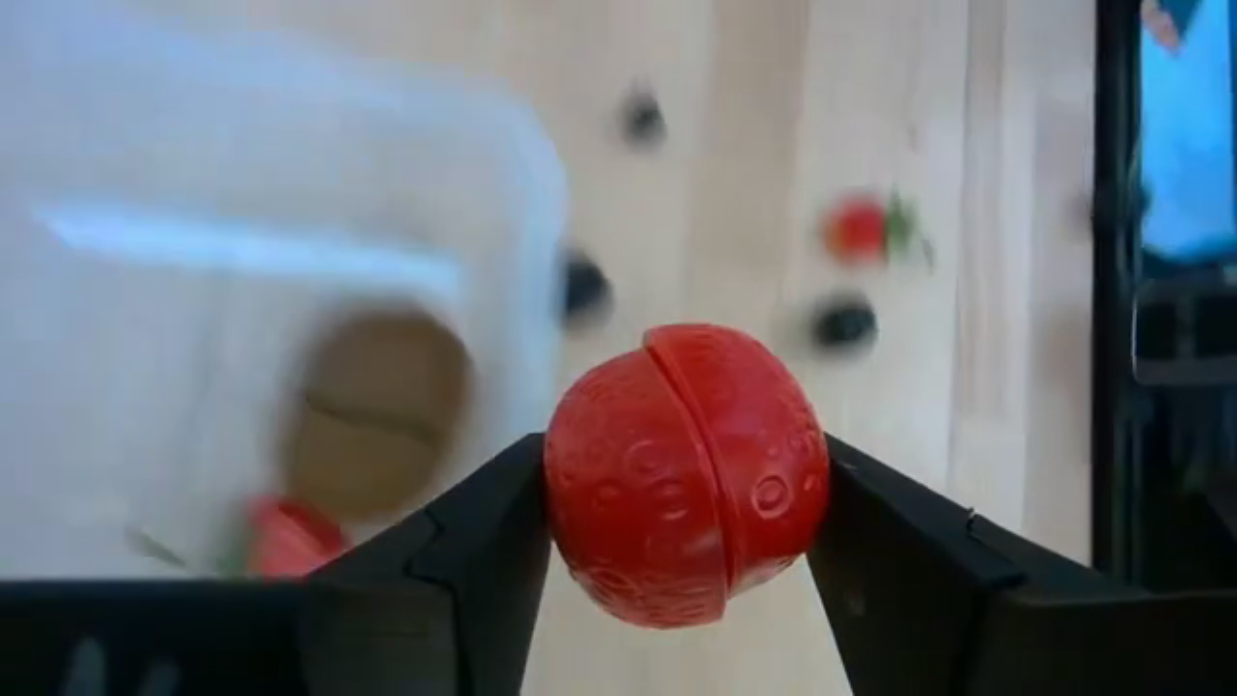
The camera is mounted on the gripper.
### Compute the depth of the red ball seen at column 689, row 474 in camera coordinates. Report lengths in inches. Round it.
3 in

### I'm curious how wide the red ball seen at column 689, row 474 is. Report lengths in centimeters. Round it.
4 cm

